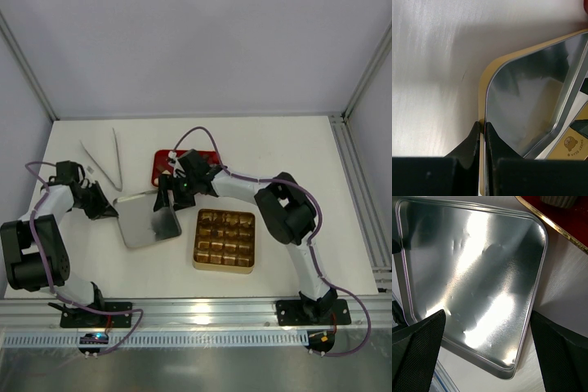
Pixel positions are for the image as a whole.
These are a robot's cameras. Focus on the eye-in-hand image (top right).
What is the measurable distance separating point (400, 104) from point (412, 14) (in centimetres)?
7.2

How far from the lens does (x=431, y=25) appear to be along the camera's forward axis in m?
0.130

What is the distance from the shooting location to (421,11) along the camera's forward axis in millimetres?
122

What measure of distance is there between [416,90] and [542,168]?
139 millimetres

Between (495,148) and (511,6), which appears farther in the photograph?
(511,6)

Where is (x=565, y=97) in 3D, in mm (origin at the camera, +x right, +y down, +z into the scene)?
(118, 0, 282)

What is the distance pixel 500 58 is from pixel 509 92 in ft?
0.181

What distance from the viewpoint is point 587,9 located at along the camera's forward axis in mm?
196

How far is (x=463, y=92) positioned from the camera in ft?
0.582

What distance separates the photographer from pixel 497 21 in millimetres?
156

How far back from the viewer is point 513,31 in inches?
6.69

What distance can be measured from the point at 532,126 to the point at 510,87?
10.4 centimetres

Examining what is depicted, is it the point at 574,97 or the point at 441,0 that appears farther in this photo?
the point at 574,97

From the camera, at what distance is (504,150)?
0.087 m

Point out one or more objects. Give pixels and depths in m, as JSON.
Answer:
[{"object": "bear label", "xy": [571, 143], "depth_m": 0.339}]

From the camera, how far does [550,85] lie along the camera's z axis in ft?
0.808

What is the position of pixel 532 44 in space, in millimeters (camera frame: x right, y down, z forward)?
(44, -56, 191)

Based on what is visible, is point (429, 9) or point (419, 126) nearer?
point (429, 9)
